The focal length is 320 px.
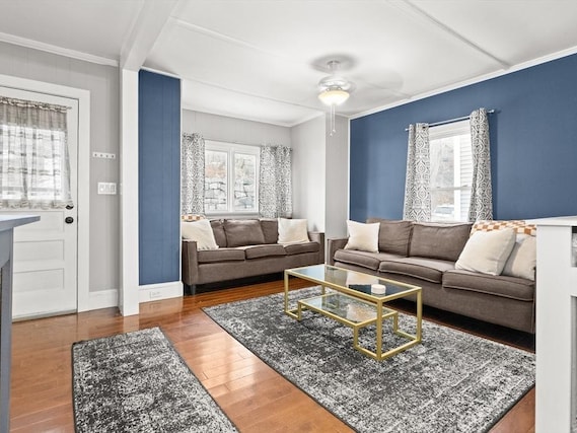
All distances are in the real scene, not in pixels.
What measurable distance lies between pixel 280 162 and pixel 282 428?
4.63m

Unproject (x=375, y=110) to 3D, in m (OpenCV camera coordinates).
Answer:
(1.33, -1.62, 4.91)

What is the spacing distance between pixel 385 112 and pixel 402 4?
2504 millimetres

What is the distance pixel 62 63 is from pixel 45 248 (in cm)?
178

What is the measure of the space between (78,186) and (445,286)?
3.64 m

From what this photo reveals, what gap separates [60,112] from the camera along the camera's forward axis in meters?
3.14

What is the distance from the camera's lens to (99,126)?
3.31 meters

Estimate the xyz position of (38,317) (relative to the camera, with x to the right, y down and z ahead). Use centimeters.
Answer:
(-232, 94, 302)

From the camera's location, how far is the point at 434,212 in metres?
4.27

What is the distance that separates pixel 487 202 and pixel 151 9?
12.0 ft

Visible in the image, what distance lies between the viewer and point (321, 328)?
8.88 feet

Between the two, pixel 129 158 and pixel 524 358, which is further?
pixel 129 158

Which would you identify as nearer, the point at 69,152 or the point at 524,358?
the point at 524,358

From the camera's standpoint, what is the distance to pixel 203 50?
122 inches

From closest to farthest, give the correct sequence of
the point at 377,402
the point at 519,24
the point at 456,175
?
the point at 377,402 < the point at 519,24 < the point at 456,175

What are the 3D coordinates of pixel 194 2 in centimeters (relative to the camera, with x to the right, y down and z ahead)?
(-69, -156, 236)

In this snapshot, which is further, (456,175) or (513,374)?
(456,175)

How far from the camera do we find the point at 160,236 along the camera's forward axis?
3655 millimetres

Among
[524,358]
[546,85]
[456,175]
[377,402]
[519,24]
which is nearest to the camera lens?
[377,402]

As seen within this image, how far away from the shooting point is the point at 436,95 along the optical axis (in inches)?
163

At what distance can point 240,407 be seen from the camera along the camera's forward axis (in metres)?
1.70

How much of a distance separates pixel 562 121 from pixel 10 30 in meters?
5.03

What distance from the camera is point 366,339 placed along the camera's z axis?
2.46 m
